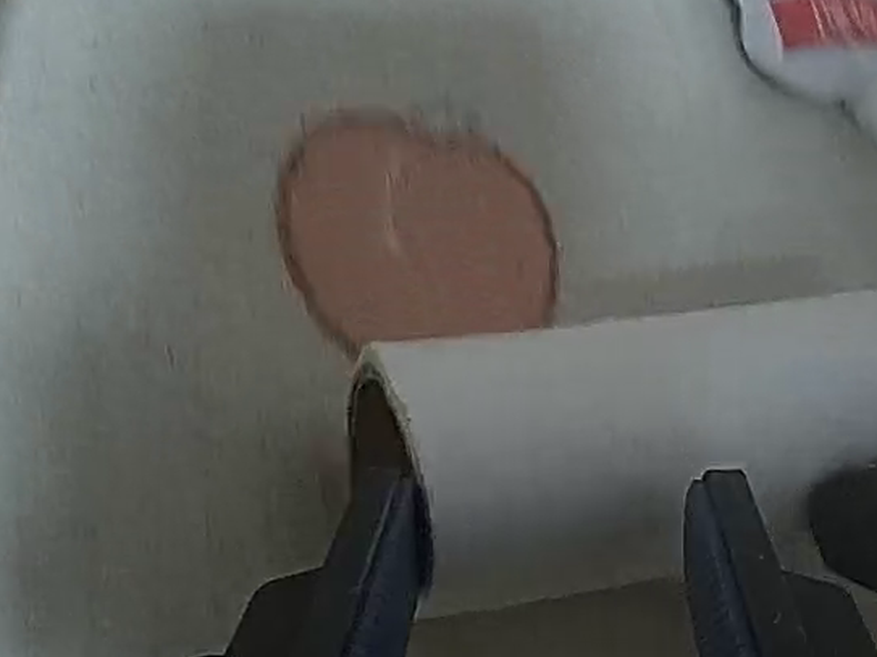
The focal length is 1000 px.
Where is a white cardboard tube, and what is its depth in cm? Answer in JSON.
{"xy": [559, 449], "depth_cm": 12.7}
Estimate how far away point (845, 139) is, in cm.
24.8
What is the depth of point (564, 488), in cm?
12.6
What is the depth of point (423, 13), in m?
0.199
